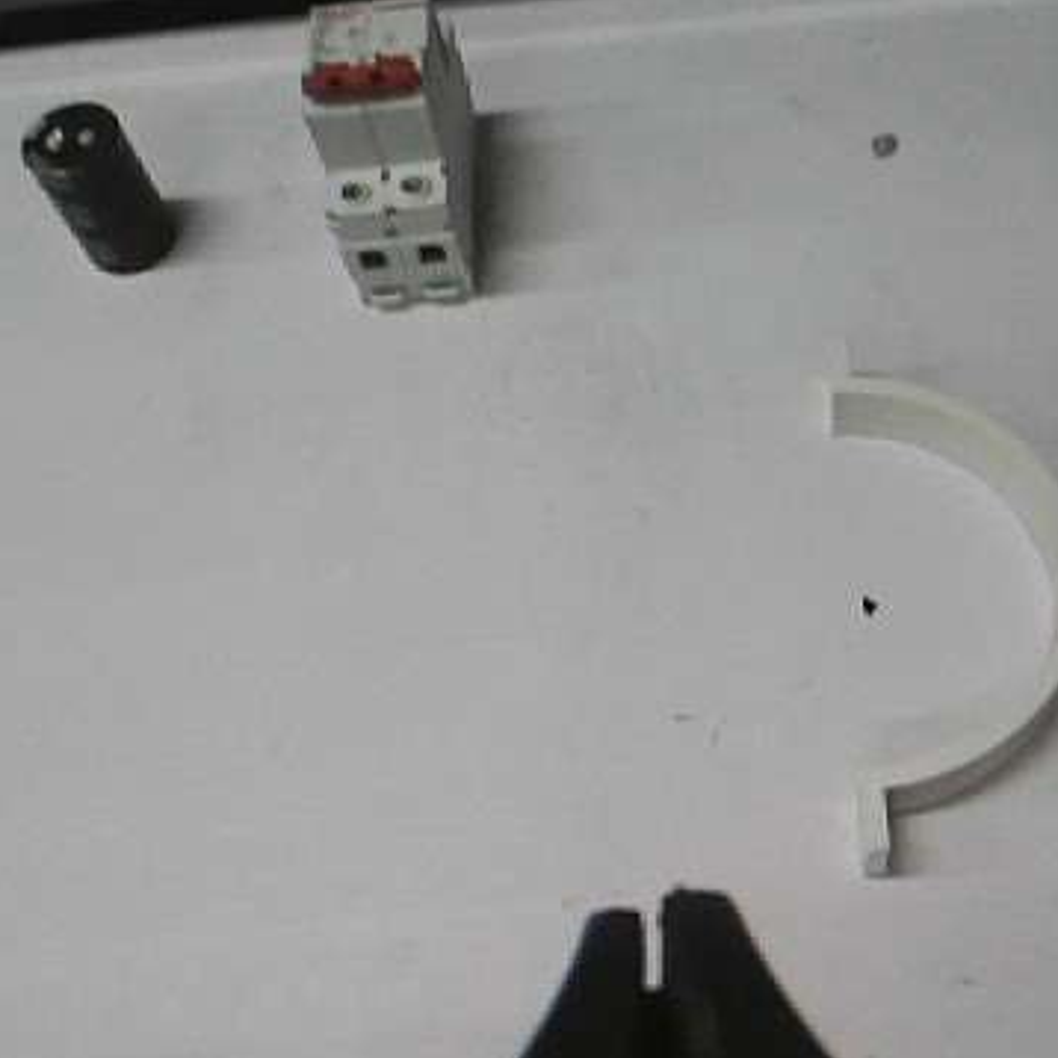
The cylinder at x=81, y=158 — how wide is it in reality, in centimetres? 2.8 cm
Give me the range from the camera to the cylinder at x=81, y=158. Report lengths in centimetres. 43.2 cm
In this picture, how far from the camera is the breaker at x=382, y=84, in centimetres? 39.8 cm
